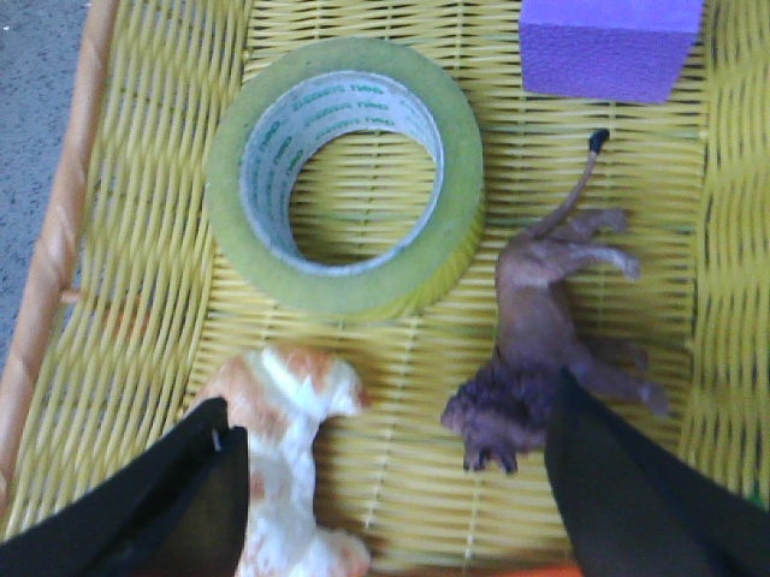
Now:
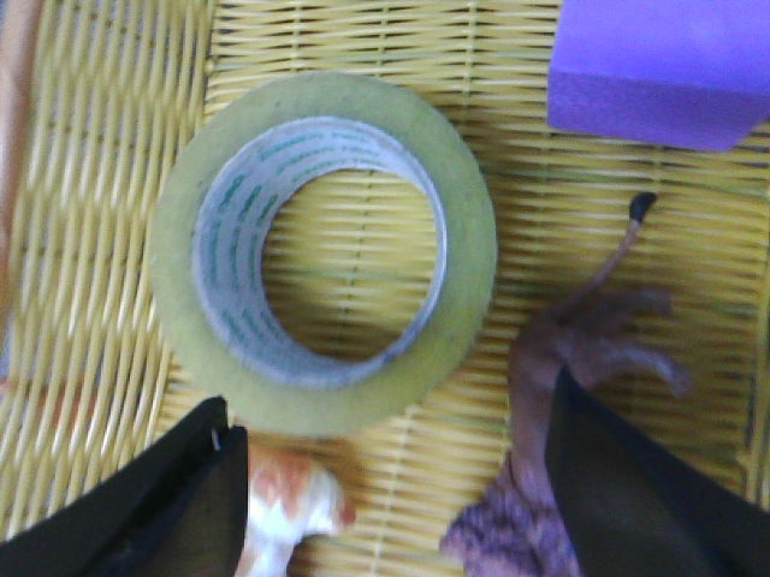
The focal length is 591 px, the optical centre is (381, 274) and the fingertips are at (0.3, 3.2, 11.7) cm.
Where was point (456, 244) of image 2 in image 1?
[451, 159]
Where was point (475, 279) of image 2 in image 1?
[467, 185]
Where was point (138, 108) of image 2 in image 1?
[190, 84]
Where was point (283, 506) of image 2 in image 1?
[312, 382]
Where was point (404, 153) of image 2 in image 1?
[409, 94]
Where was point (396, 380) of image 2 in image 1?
[405, 266]
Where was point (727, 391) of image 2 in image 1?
[674, 293]
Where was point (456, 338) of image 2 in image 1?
[452, 231]
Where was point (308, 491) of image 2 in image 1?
[332, 372]
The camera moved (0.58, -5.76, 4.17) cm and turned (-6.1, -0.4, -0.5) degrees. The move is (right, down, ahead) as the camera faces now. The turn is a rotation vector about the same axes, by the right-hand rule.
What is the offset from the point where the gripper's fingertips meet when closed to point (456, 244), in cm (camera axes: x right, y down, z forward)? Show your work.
Match in image 1: (451, 159)
Lens distortion: small
Corrected for the turn = (451, 159) rotated by (6.1, 0.4, 0.5) degrees = (458, 93)
Shift in y = 93 - 244 = -151 px
Pixels from centre = 93 - 274 = -181 px
Depth = (focal length · move down - pixels from centre · move ahead) / shift = (591 · (-5.76) - (-181) · 4.17) / (-151) = (-3404.16 - (-754.77)) / (-151) = -2649.39 / (-151) = 17.5 cm
Right of the camera = (x - centre x) · depth / focal length = (456 - 381) · 17.5 / 591 = 2.2 cm
Down from the camera = (y - centre y) · depth / focal length = (244 - 274) · 17.5 / 591 = -0.9 cm
From the fingertips = (right, down, depth) - fingertips = (2.2, -0.9, 17.5) - (0.3, 3.2, 11.7) = (1.9, -4.1, 5.8) cm
Would the fingertips close on that exact spot? no
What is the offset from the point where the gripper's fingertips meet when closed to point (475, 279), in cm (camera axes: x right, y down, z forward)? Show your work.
Match in image 1: (467, 185)
Lens distortion: small
Corrected for the turn = (467, 185) rotated by (6.1, 0.4, 0.5) degrees = (474, 120)
Shift in y = 120 - 279 = -159 px
Pixels from centre = 120 - 274 = -154 px
Depth = (focal length · move down - pixels from centre · move ahead) / shift = (591 · (-5.76) - (-154) · 4.17) / (-159) = (-3404.16 - (-642.18)) / (-159) = -2761.98 / (-159) = 17.4 cm
Right of the camera = (x - centre x) · depth / focal length = (475 - 381) · 17.4 / 591 = 2.8 cm
Down from the camera = (y - centre y) · depth / focal length = (279 - 274) · 17.4 / 591 = 0.1 cm
From the fingertips = (right, down, depth) - fingertips = (2.8, 0.1, 17.4) - (0.3, 3.2, 11.7) = (2.5, -3.1, 5.7) cm
Would the fingertips close on that exact spot? no
